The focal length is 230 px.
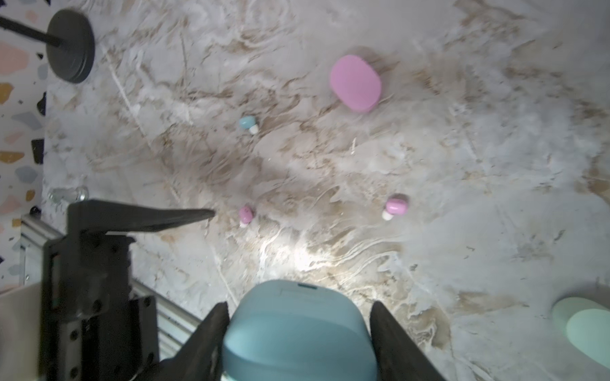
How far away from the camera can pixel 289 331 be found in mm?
84

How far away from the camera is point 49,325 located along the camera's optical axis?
13.5 cm

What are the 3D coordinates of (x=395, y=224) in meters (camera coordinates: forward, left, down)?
(0.260, -0.103, 0.036)

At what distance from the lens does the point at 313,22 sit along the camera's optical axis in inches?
10.48

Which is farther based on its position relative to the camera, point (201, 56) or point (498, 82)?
point (201, 56)

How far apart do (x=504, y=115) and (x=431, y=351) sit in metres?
0.247

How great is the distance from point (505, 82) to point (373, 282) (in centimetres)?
23.4

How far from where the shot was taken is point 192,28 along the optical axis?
0.318 meters

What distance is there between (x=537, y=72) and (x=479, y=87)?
1.75 inches

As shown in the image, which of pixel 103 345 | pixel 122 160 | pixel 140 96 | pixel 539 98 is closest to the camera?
pixel 103 345

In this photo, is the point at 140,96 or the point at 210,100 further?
the point at 140,96

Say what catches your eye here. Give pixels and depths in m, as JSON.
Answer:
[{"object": "blue charging case", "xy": [296, 335], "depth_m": 0.084}]

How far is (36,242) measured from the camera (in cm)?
49.8

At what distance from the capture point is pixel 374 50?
0.249 m

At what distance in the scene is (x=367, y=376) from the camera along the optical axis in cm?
8.3

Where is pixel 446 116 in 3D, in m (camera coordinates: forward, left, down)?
(0.235, -0.146, -0.071)

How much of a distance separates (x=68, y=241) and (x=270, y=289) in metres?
0.148

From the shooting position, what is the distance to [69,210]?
0.479 feet
